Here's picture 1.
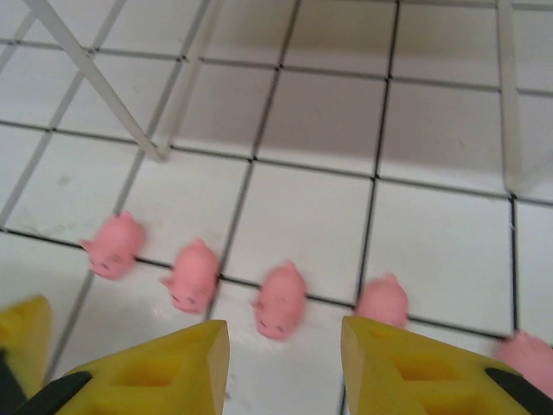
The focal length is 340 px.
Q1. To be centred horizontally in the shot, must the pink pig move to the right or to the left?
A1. right

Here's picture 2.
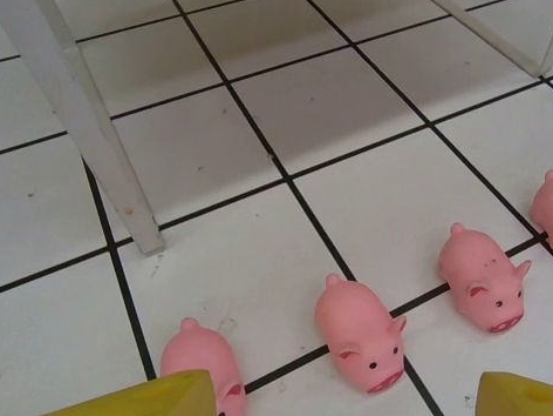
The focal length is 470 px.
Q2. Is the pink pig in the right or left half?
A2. right

